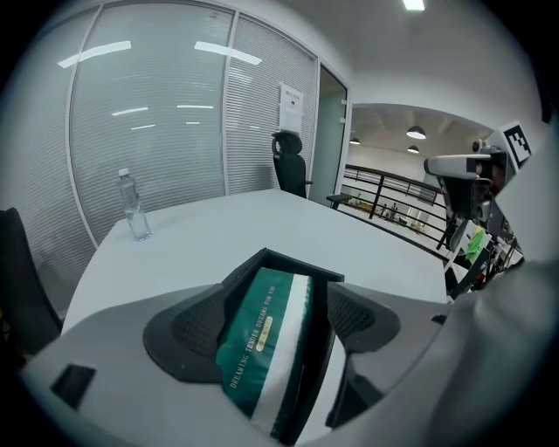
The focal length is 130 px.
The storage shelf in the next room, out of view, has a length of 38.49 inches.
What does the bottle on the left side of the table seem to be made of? Clear plastic
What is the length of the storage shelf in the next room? 38.49 inches
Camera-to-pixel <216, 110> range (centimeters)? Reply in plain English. Its depth is about 70.5 cm.
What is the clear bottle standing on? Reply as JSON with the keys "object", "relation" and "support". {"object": "clear bottle", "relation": "on", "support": "white table"}
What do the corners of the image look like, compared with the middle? Dark, with black vignetting
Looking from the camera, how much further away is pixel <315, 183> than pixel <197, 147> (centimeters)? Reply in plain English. Just about 146.7 cm.
